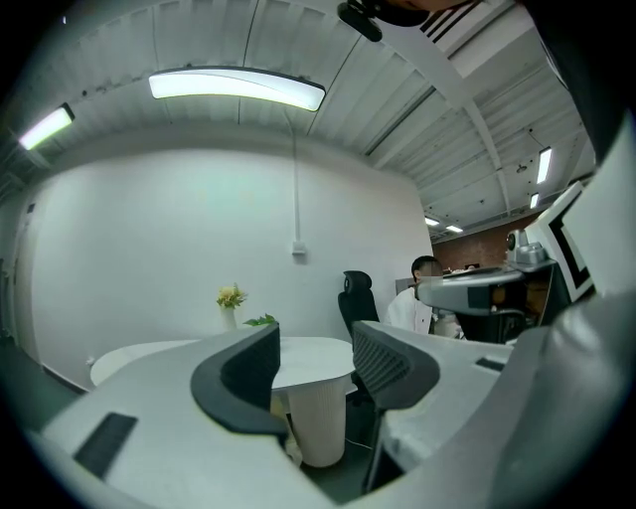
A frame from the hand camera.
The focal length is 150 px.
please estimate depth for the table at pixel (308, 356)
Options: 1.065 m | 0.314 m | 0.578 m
0.578 m
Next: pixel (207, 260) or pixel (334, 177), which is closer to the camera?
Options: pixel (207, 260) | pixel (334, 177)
pixel (207, 260)
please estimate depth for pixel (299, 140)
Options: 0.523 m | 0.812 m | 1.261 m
1.261 m
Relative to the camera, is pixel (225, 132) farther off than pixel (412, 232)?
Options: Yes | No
No
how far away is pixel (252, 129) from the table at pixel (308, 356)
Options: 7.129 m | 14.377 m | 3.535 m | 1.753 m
1.753 m
